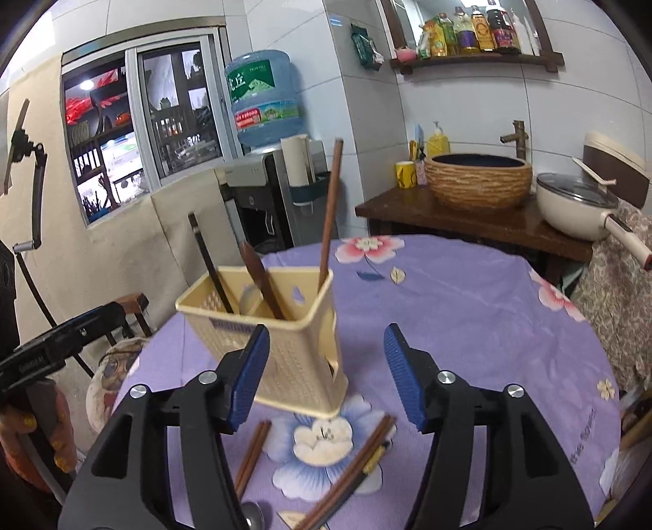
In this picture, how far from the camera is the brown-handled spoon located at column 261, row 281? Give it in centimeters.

Somewhere near 22.6 centimeters.

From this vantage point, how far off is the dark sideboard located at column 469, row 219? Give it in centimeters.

Close to 60.7 centimeters.

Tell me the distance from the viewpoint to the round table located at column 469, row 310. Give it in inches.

It's about 12.8 inches away.

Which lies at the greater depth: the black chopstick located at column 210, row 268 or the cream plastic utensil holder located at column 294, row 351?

The farther one is the black chopstick.

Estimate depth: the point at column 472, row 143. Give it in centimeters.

Roughly 83.3 centimeters from the viewpoint.

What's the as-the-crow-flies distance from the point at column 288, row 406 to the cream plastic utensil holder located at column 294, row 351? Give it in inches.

It comes to 4.9 inches.

